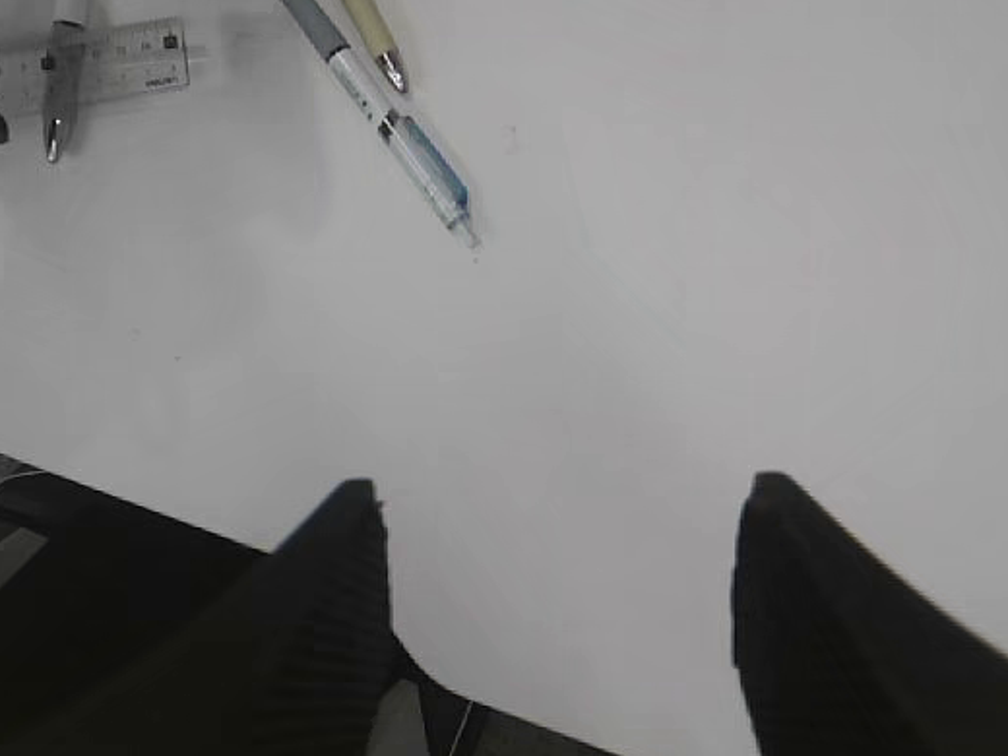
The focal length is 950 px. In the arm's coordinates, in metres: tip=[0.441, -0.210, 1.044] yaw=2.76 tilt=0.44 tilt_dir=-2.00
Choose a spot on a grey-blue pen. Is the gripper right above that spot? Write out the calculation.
Grey-blue pen: at (439, 185)
Where the gripper would land: (530, 377)
Offset right in the picture ≈ -0.035 m
Offset up in the picture ≈ 0.077 m
Picture right, in the arm's axes = (cos(yaw), sin(yaw)) = (cos(2.76), sin(2.76)) = (-0.928, 0.372)
Picture up, in the arm's axes = (-sin(yaw), cos(yaw)) = (-0.372, -0.928)
Move = offset right × picture right + offset up × picture up = -0.035 × (-0.928, 0.372) + 0.077 × (-0.372, -0.928) = (0.004, -0.084) m
Target = tip + move = (0.441, -0.210) + (0.004, -0.084) = (0.445, -0.294) m
Distance to move = √(0.004² + (-0.084)²) = 0.084 m
Lined up (within 0.02 m)? 0.084 ≥ 0.02, so no
